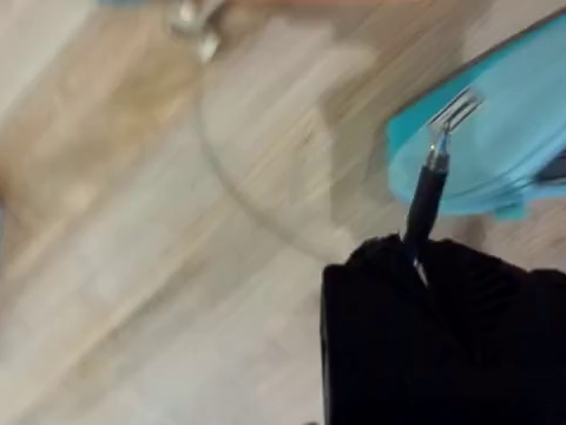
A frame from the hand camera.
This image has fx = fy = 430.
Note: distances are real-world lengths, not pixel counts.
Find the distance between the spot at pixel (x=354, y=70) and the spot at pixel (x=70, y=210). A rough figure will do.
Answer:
269 mm
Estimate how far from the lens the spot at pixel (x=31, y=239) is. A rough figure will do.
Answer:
405 mm
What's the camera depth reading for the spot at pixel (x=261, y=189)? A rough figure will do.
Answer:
354 mm
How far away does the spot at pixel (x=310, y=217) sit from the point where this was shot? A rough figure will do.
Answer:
353 mm
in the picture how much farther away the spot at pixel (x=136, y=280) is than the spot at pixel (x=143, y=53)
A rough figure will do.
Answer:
62 mm
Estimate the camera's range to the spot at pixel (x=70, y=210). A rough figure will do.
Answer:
389 mm
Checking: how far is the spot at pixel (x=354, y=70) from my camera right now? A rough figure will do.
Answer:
314 mm
